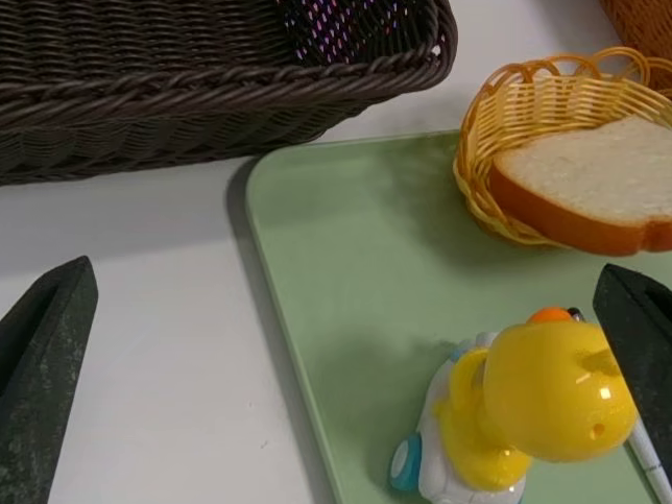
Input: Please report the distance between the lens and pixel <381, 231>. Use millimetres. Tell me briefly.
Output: I'd say 376mm.
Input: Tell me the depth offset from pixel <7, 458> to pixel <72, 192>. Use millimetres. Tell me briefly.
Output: The gap is 256mm.
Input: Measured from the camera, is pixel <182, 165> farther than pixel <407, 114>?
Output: no
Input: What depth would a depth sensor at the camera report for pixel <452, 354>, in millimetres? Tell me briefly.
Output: Somewhere near 325mm.
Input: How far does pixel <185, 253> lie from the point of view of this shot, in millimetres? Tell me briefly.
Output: 336mm, roughly.
